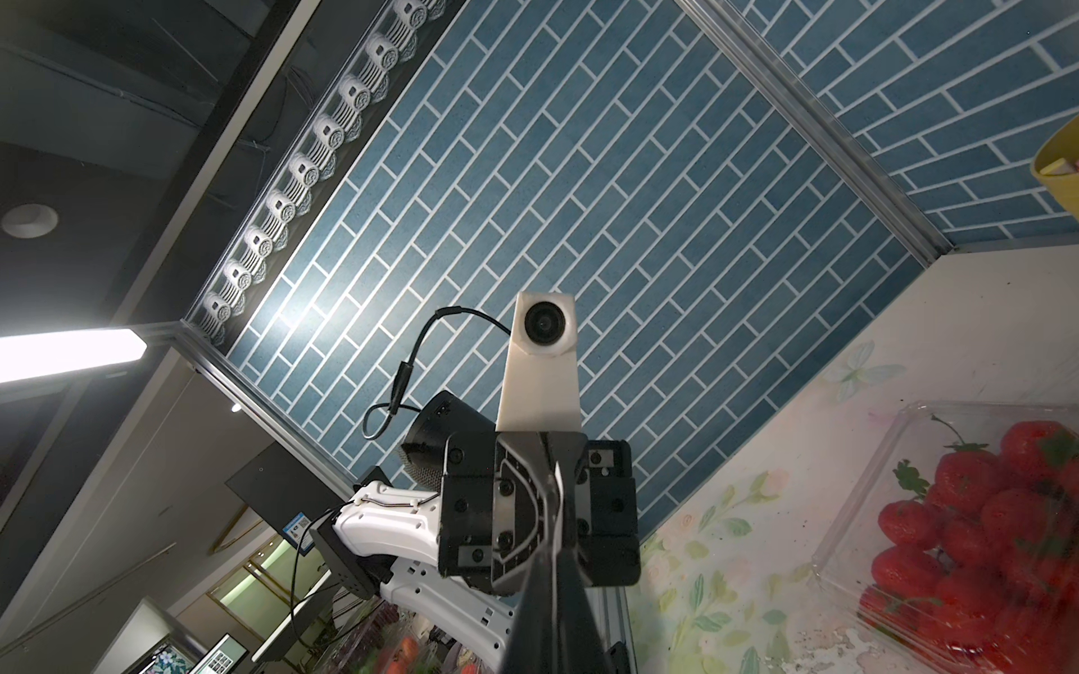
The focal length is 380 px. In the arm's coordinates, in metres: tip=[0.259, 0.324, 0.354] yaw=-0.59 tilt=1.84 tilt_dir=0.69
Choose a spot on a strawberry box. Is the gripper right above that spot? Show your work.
Strawberry box: at (946, 555)
Where the gripper would land: below the picture
Gap right in the picture ≈ 0.134 m
Gap up in the picture ≈ 0.193 m
Picture right, in the arm's axes = (cos(yaw), sin(yaw)) = (cos(-0.59), sin(-0.59)) = (0.831, -0.556)
Picture up, in the arm's axes = (-sin(yaw), cos(yaw)) = (0.556, 0.831)
Move = gap right × picture right + gap up × picture up = 0.134 × (0.831, -0.556) + 0.193 × (0.556, 0.831) = (0.219, 0.086) m
Goal = tip + move = (0.259, 0.324) + (0.219, 0.086) = (0.478, 0.410) m
Length of the move = √(0.219² + 0.086²) = 0.235 m
Lined up (within 0.02 m)? 0.235 ≥ 0.02, so no
